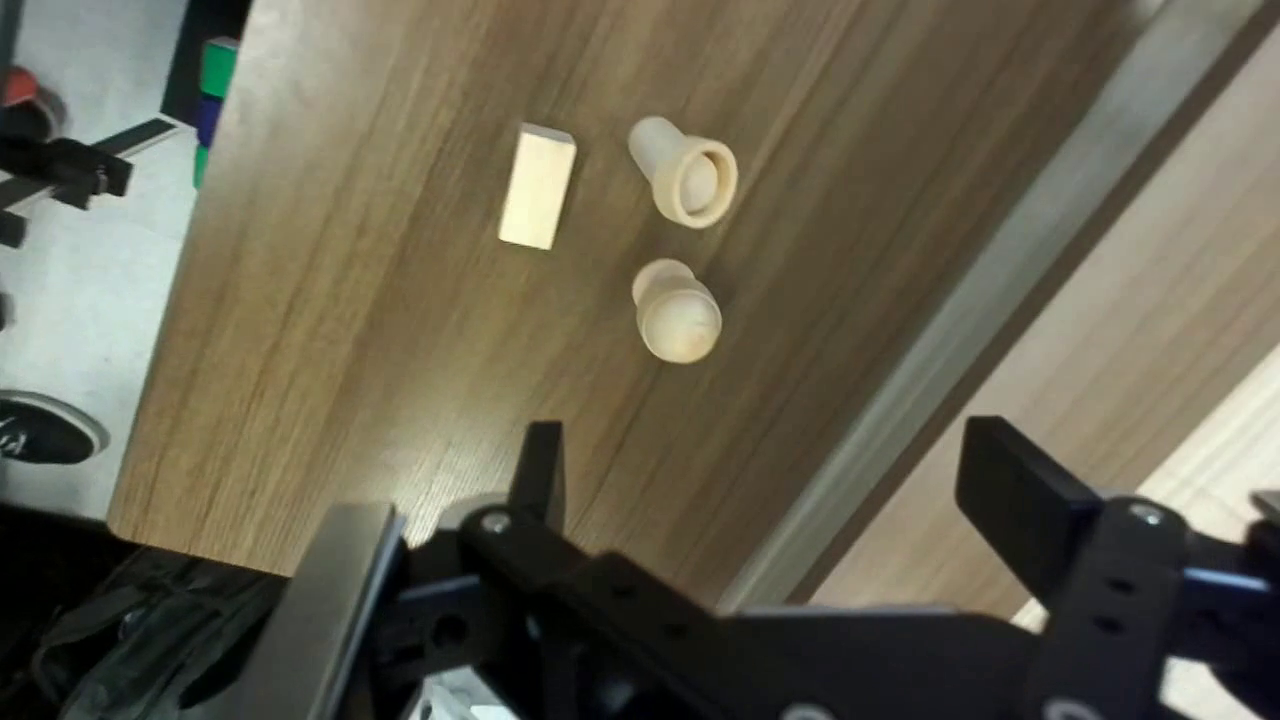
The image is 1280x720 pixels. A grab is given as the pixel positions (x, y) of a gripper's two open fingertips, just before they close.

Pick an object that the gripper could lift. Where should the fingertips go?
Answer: [[638, 213], [736, 127]]

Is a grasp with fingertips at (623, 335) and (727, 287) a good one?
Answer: Yes

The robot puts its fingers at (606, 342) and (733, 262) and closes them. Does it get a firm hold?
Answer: Yes

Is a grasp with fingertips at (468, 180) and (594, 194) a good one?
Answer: No

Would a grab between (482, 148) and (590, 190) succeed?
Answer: No

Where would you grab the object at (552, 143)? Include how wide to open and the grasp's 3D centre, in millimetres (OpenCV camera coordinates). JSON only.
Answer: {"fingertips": [[505, 115], [561, 239]], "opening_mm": 77, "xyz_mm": [-60, -104, 417]}

